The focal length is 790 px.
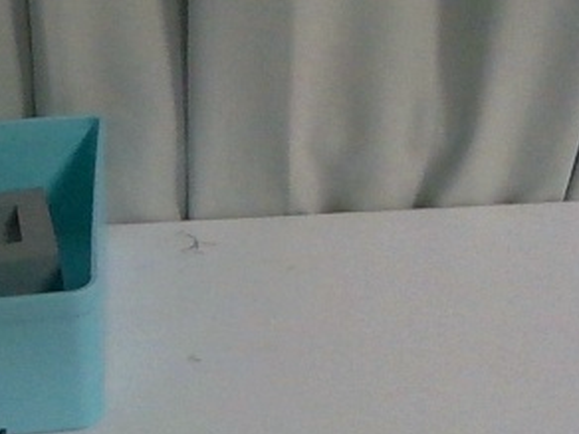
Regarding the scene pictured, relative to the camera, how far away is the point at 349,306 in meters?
0.555

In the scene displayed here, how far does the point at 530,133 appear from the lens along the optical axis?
653mm

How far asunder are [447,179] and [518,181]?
60 mm

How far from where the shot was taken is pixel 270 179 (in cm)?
63.9

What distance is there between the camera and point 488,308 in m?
0.558

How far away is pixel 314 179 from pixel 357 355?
0.189 m

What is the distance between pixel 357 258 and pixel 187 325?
5.88 inches

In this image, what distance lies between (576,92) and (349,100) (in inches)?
6.76

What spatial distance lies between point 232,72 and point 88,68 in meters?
0.106

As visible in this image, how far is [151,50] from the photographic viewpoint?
1.876 ft

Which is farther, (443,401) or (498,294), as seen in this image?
(498,294)

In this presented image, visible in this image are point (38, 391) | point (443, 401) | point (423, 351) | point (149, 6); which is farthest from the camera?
point (149, 6)

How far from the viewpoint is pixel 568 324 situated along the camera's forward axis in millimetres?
546

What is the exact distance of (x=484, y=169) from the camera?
2.183 ft

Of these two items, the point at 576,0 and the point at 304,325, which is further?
the point at 576,0

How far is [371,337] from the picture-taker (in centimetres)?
52.6

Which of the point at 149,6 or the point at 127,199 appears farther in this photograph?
the point at 127,199

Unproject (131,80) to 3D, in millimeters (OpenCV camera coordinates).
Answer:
(-117, -102, 580)

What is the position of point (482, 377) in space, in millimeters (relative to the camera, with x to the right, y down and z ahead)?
(118, 99, 498)

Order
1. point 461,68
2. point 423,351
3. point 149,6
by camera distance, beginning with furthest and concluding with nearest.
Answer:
point 461,68, point 149,6, point 423,351

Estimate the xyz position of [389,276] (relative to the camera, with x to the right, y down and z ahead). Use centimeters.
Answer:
(7.2, 4.4, 58.7)

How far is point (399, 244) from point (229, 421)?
9.02 inches

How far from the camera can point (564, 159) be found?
2.184 ft
